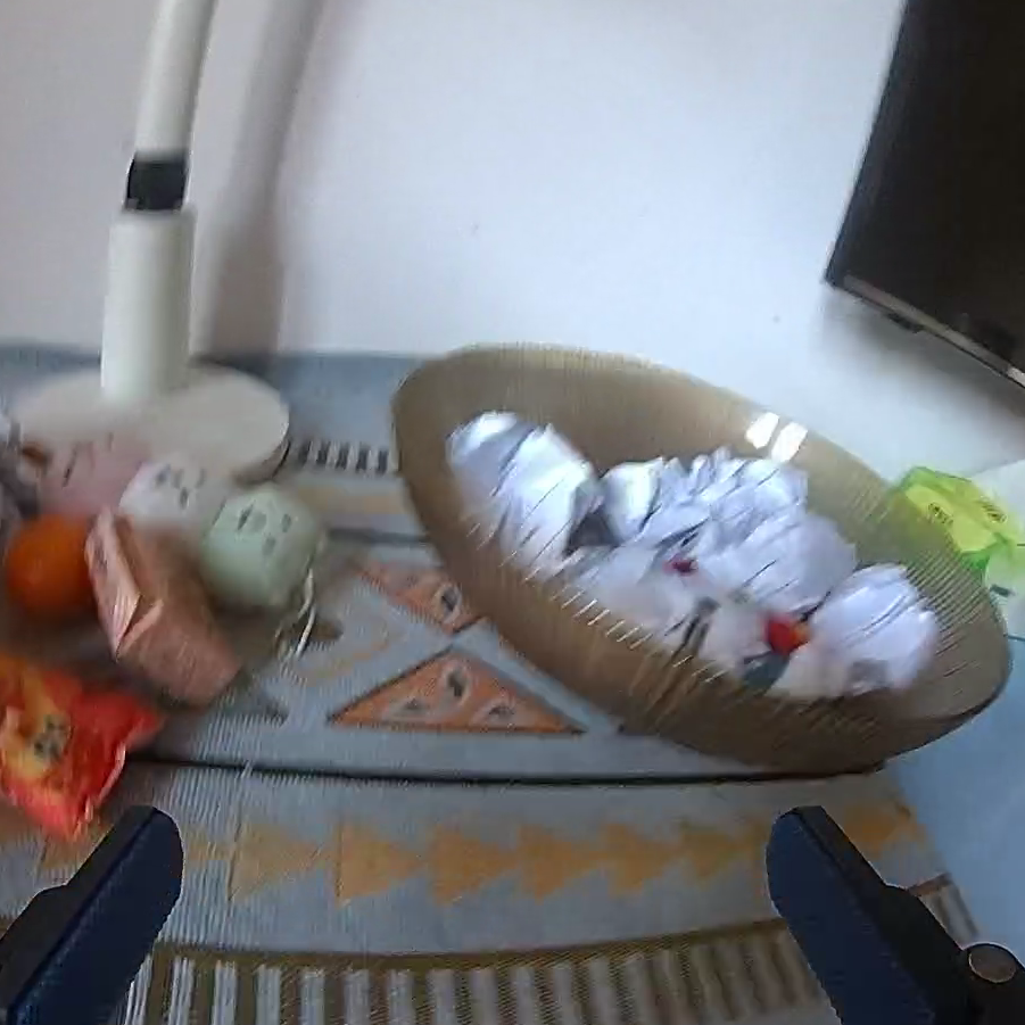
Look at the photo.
Which way should a virtual pan shift the view, left or right, so that the red snack bag at (8, 727) drifts toward the centre?
=> Left
Taking x to grow rightward, would the offset dx = x_centre - x_object for the white desk lamp at (150, 261) be positive or negative?
=> Positive
Of right or left, which half of the picture contains the white desk lamp at (150, 261)?
=> Left
